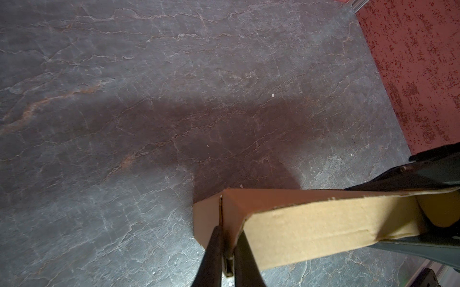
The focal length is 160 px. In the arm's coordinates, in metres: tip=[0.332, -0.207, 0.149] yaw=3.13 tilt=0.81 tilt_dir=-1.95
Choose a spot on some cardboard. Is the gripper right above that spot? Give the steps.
Cardboard: at (299, 225)
Going straight down, the gripper lands at: (189, 210)
Error right in the picture ≈ 0.051 m
Error up in the picture ≈ 0.003 m
Picture right, in the arm's axes = (cos(yaw), sin(yaw)) = (cos(3.13), sin(3.13)) = (-1.000, 0.012)
Picture up, in the arm's axes = (-sin(yaw), cos(yaw)) = (-0.012, -1.000)
Move = error right · picture right + error up · picture up = 0.051 · (-1.000, 0.012) + 0.003 · (-0.012, -1.000) = (-0.051, -0.002) m
New position = tip + move = (0.332, -0.207) + (-0.051, -0.002) = (0.281, -0.209) m
Distance to move = √((-0.051)² + (-0.002)²) = 0.051 m
Lined up (within 0.02 m)? 0.051 ≥ 0.02, so no
